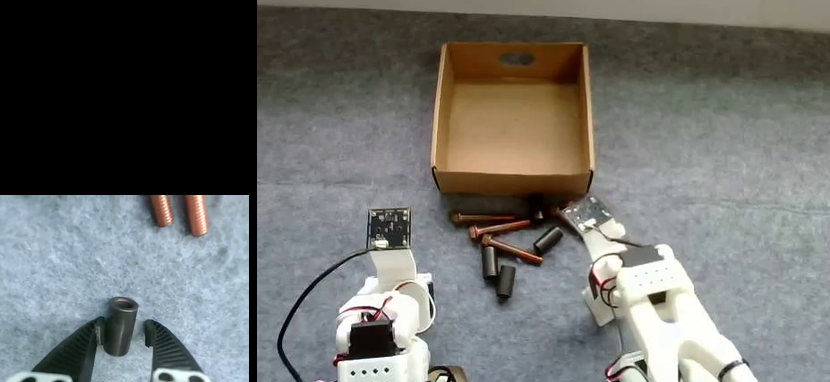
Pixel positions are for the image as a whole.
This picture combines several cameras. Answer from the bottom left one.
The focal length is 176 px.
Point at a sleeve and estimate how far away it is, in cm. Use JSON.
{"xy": [121, 324], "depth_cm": 10.1}
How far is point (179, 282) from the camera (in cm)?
10.7
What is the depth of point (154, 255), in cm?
10.0
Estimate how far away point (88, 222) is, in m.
0.09
